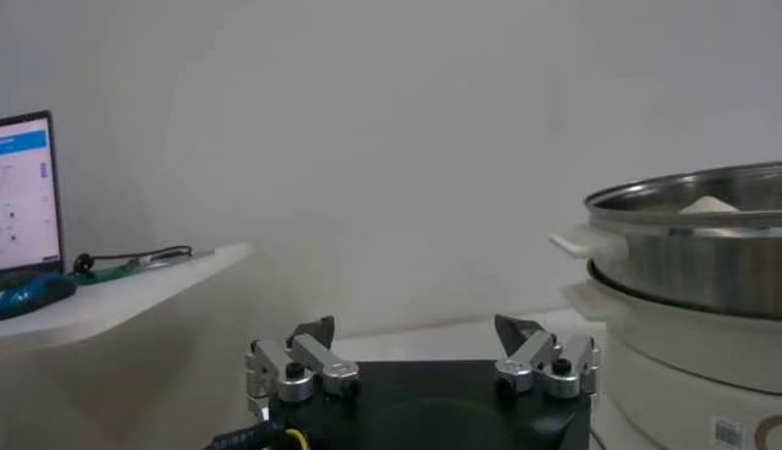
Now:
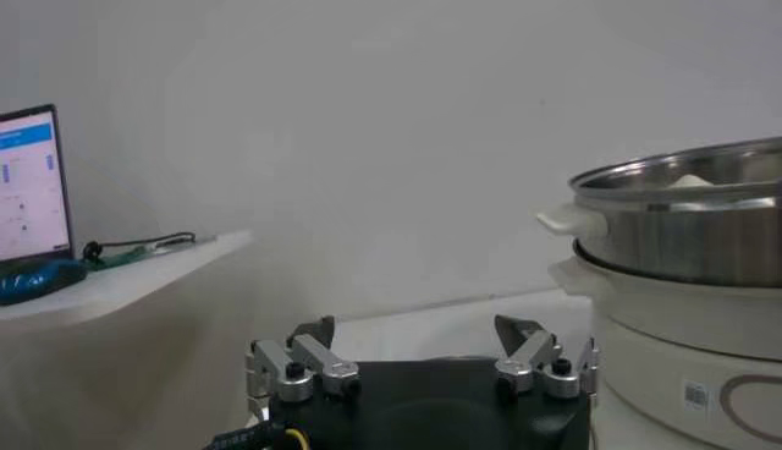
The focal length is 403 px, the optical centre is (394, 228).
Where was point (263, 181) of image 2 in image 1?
[263, 192]
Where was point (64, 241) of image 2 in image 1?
[54, 252]
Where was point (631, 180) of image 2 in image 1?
[648, 200]
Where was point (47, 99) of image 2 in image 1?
[42, 104]
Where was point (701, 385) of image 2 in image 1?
[734, 424]
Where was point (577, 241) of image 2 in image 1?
[592, 263]
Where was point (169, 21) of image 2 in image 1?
[171, 28]
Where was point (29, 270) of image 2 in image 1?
[15, 285]
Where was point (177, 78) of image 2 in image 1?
[178, 86]
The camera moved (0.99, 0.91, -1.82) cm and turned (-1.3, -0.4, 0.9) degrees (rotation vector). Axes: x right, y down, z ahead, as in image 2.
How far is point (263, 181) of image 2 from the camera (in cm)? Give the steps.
Match in image 1: (263, 192)
Lens distortion: small
Without the rotation = (263, 192) rotated by (1.3, 0.4, -0.9) degrees = (265, 185)
Parallax in y = 185 - 181 = 4 px, too small to triangulate
Depth by eye ≈ 72.9 cm
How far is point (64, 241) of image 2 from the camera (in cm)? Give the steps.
Match in image 1: (54, 252)
Lens distortion: small
Without the rotation = (54, 252) rotated by (1.3, 0.4, -0.9) degrees = (60, 248)
Parallax in y = 248 - 241 = 7 px, too small to triangulate
Depth by eye ≈ 62.7 cm
